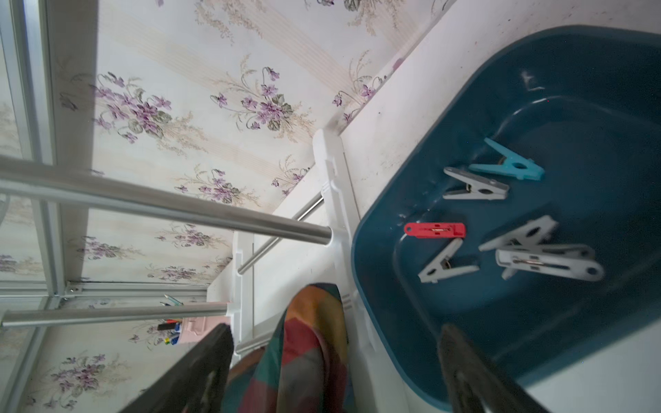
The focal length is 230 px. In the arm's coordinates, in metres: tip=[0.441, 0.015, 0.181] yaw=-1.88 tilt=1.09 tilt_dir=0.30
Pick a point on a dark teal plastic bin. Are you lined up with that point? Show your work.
Dark teal plastic bin: at (572, 143)
Spot straight below the gripper: (480, 315)
Offset right in the image ≈ 0.088 m
Offset up in the image ≈ 0.121 m
Image right, in the arm's axes = (cos(yaw), sin(yaw)) = (cos(-1.88), sin(-1.88)) = (-0.304, -0.953)
Image up, in the arm's axes = (-sin(yaw), cos(yaw)) = (0.953, -0.304)
Move = offset right × image right + offset up × image up = 0.088 × (-0.304, -0.953) + 0.121 × (0.953, -0.304) = (0.089, -0.121) m
New position = tip + move = (0.441, 0.015) + (0.089, -0.121) = (0.530, -0.106) m
Length of the move = √(0.089² + (-0.121)²) = 0.150 m
Lined up (within 0.02 m)? 0.150 ≥ 0.02, so no
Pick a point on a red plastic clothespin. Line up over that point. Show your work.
Red plastic clothespin: at (434, 230)
Spot straight below the gripper: (480, 315)
Offset right in the image ≈ -0.022 m
Offset up in the image ≈ 0.074 m
Image right, in the arm's axes = (cos(yaw), sin(yaw)) = (cos(-1.88), sin(-1.88)) = (-0.304, -0.953)
Image up, in the arm's axes = (-sin(yaw), cos(yaw)) = (0.953, -0.304)
Move = offset right × image right + offset up × image up = -0.022 × (-0.304, -0.953) + 0.074 × (0.953, -0.304) = (0.077, -0.002) m
New position = tip + move = (0.441, 0.015) + (0.077, -0.002) = (0.518, 0.013) m
Length of the move = √(0.077² + (-0.002)²) = 0.077 m
Lined up to begin with (within 0.02 m)? 0.077 ≥ 0.02, so no
